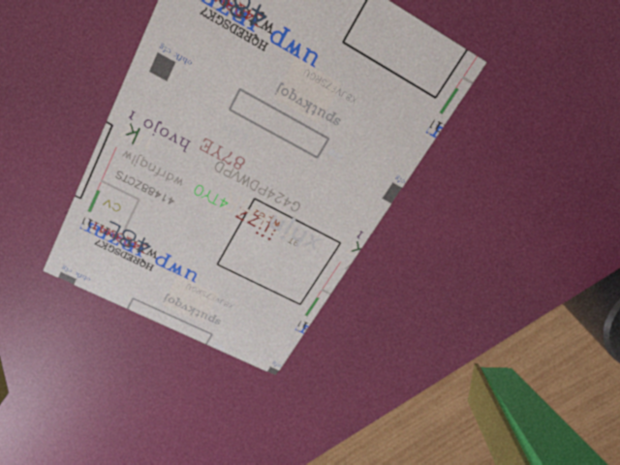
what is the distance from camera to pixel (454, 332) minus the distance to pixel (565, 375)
-35.2 in
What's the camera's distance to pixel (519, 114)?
15.3 in
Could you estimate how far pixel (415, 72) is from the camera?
14.6 in
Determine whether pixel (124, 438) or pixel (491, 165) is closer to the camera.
Pixel (491, 165)
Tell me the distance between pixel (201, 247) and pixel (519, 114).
9.9 in
